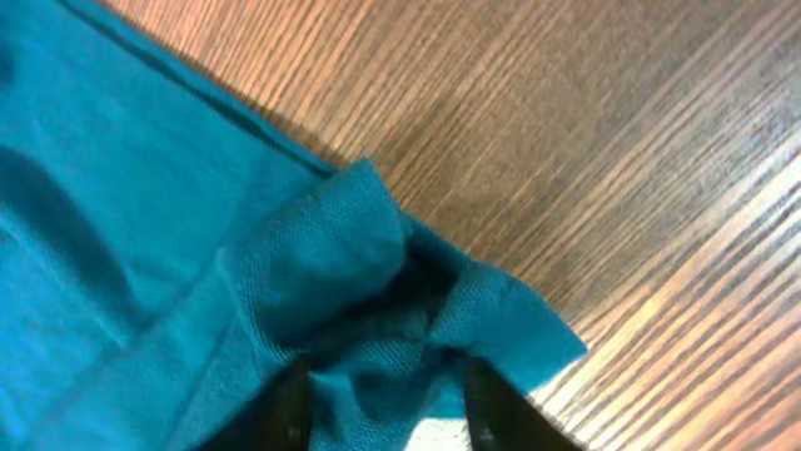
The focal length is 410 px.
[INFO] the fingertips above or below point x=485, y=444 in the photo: Above.
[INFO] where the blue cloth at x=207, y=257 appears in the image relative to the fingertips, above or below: Above.
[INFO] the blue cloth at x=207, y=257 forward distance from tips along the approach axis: 6.4 cm.
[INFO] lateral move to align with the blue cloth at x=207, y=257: Left: 7.3 cm.
